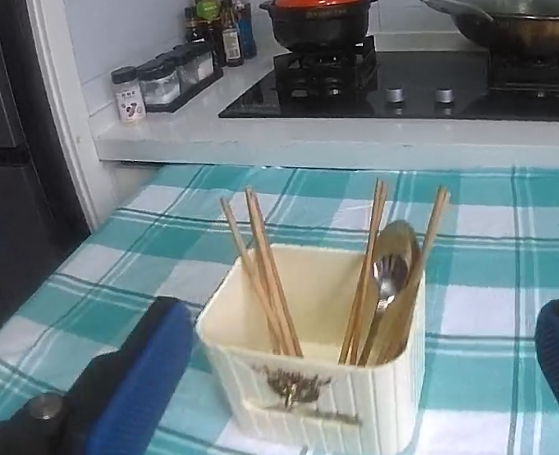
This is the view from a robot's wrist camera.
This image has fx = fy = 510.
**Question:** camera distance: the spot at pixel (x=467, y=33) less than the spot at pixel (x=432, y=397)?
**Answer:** No.

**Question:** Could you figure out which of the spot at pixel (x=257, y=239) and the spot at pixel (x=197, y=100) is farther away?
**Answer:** The spot at pixel (x=197, y=100) lies farther out.

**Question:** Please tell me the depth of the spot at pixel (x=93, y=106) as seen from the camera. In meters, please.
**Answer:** Somewhere near 0.936 m.

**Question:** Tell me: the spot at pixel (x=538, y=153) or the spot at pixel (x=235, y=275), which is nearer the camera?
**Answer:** The spot at pixel (x=235, y=275), it seems.

